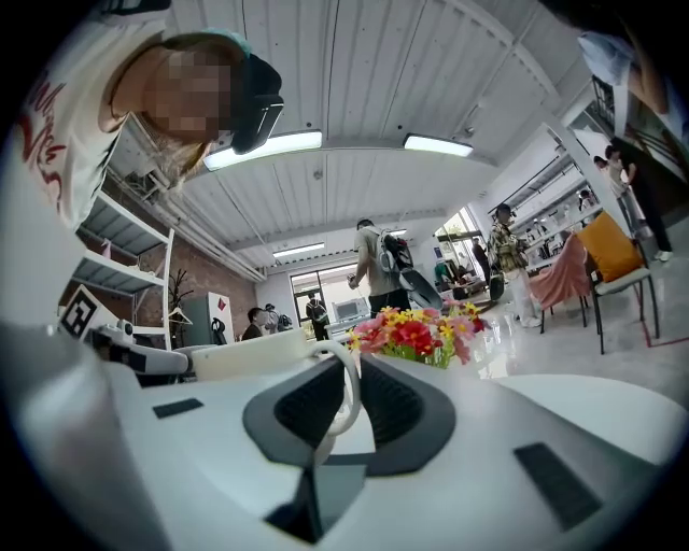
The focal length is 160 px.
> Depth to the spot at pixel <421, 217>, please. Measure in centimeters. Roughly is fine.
393
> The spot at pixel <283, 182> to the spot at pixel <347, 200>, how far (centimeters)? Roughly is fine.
125
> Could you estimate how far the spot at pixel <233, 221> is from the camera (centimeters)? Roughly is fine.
255
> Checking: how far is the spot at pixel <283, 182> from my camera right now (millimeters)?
2156
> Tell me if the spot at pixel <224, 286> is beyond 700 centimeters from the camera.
no
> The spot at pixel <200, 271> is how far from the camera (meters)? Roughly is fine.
2.33
